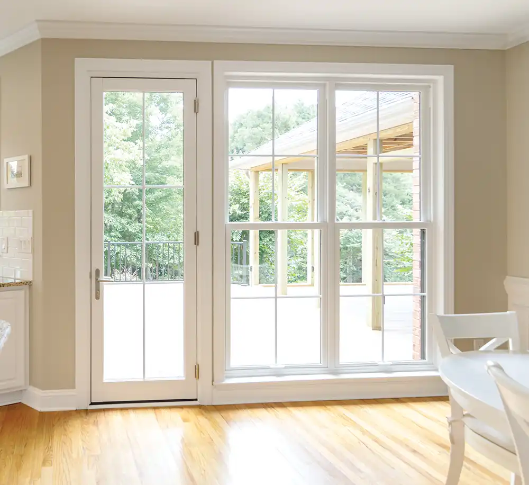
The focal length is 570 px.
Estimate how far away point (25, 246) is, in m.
4.04
